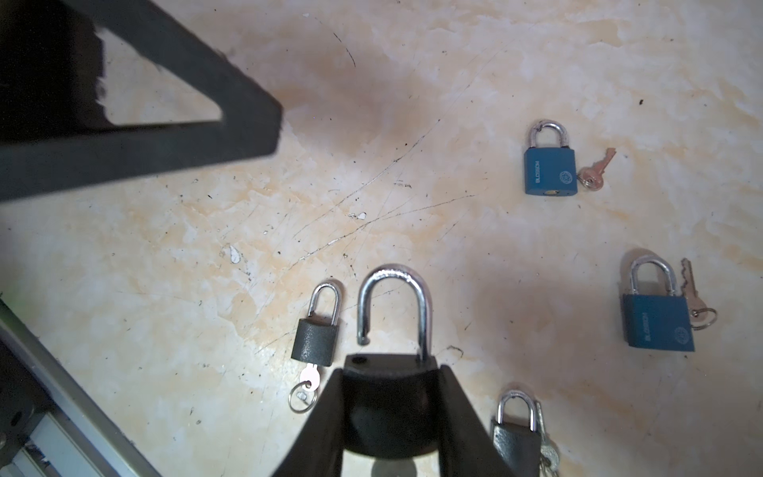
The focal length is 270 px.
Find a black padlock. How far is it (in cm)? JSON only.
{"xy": [515, 439], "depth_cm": 17.9}
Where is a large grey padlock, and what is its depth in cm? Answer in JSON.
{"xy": [316, 335], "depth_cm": 20.6}
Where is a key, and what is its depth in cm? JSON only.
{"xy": [589, 176], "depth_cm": 22.1}
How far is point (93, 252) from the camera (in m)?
0.253
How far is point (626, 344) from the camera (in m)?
0.195
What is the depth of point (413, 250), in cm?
22.4
